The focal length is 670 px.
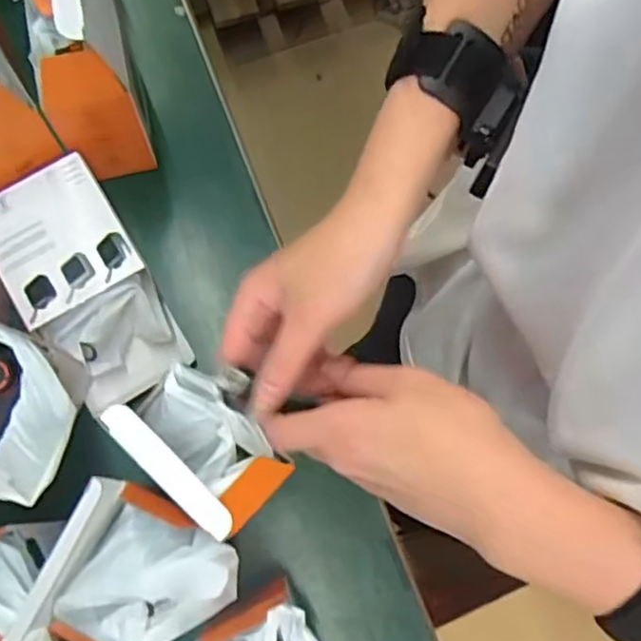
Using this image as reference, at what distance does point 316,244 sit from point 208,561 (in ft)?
0.628

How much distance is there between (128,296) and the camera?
1.637ft

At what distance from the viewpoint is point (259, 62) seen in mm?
1455

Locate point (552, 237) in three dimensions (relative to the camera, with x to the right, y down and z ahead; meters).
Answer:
(0.099, -0.035, 0.298)

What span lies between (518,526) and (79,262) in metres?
0.369

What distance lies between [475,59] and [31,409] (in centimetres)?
32.6

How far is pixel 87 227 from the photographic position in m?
0.502

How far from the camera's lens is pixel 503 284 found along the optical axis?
33.3cm

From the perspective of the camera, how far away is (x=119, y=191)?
0.585 m

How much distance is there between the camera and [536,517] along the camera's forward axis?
0.872ft

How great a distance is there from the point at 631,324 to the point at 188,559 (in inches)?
10.31

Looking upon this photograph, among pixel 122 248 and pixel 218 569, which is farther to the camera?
pixel 122 248

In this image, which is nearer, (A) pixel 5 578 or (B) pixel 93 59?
(A) pixel 5 578

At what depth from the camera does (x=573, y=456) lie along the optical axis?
302 millimetres

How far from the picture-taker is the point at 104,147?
53.1 centimetres

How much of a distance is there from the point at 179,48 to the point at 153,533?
1.424 feet

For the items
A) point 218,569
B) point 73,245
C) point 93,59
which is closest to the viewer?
point 218,569

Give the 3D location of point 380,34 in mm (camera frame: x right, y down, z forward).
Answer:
(127, -615, 1503)

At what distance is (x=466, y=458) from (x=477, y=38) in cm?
19.4

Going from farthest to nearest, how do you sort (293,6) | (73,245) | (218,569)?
(293,6), (73,245), (218,569)

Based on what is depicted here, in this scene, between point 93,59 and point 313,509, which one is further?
point 313,509

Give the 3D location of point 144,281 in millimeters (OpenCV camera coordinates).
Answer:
(-135, -29, 504)

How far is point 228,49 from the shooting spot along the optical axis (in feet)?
4.734
